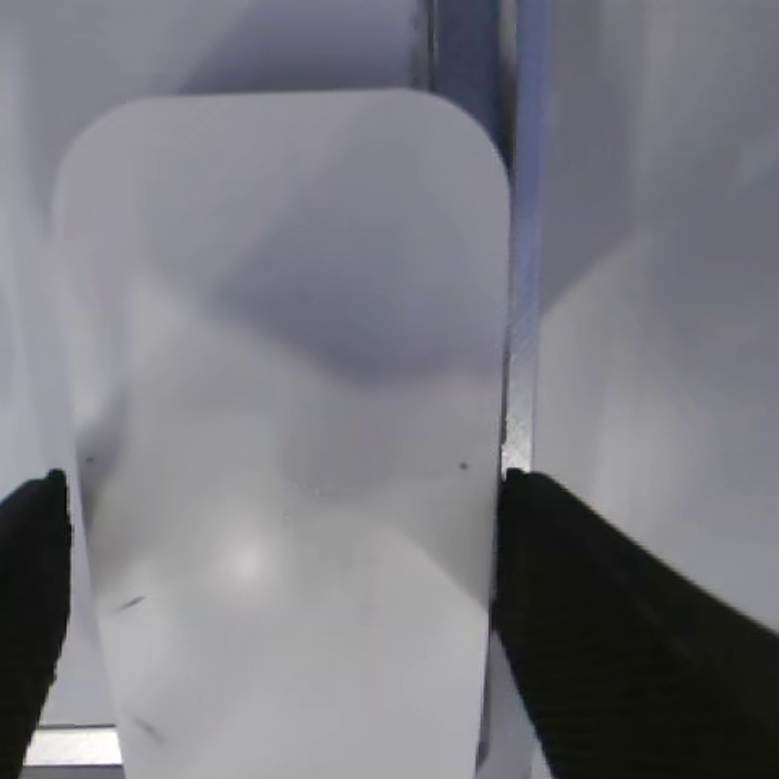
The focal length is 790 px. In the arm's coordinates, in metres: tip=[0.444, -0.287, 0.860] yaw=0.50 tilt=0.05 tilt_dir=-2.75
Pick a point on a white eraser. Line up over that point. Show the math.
White eraser: pixel (283, 422)
Going straight down, the gripper lands at: (278, 526)
Gap right in the picture ≈ 0.001 m
Gap up in the picture ≈ 0.018 m
Picture right, in the arm's axes = (cos(yaw), sin(yaw)) = (cos(0.50), sin(0.50)) = (0.878, 0.479)
Picture up, in the arm's axes = (-sin(yaw), cos(yaw)) = (-0.479, 0.878)
Move = gap right · picture right + gap up · picture up = 0.001 · (0.878, 0.479) + 0.018 · (-0.479, 0.878) = (-0.008, 0.016) m
New position = tip + move = (0.444, -0.287) + (-0.008, 0.016) = (0.436, -0.271) m
Length of the move = √((-0.008)² + 0.016²) = 0.018 m
Lined up to begin with (within 0.02 m)? 0.018 < 0.02, so yes
